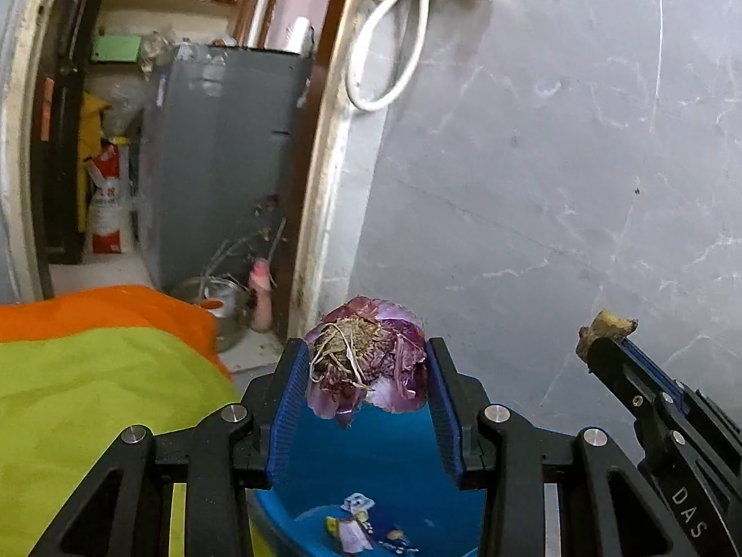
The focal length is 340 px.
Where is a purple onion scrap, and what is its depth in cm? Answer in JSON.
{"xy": [369, 364], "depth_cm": 10.2}
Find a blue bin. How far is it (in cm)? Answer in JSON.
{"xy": [378, 516], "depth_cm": 42.7}
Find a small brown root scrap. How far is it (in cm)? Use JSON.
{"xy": [606, 325], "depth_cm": 12.9}
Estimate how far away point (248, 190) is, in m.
1.074
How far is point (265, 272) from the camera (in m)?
1.034
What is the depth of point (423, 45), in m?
0.683
